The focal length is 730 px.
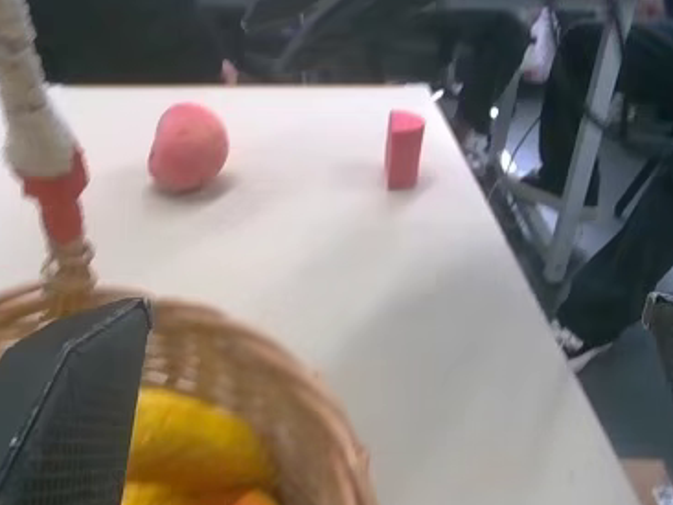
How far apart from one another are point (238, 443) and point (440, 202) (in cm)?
34.8

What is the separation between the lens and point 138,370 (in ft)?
0.31

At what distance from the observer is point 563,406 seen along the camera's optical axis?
37.9 cm

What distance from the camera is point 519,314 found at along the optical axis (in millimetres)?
445

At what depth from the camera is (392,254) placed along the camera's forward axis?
1.644 ft

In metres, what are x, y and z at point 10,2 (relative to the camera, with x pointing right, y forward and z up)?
(-0.077, 0.170, 0.059)

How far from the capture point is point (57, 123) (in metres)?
0.20

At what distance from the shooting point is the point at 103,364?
8.2 cm

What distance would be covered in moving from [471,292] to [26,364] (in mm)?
407

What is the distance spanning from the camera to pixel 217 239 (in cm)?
51.1

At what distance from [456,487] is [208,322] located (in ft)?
0.48

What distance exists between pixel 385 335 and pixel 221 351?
0.557ft

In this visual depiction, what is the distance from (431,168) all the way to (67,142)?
44.8 cm

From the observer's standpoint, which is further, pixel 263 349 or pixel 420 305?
pixel 420 305

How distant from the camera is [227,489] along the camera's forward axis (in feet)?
0.83

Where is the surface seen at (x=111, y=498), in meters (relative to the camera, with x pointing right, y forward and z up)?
(-0.026, 0.081, -0.028)

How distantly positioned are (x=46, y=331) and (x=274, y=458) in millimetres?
197

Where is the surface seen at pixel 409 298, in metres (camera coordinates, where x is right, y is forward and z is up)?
(0.045, 0.455, -0.029)

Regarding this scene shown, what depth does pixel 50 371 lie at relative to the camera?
0.230 ft
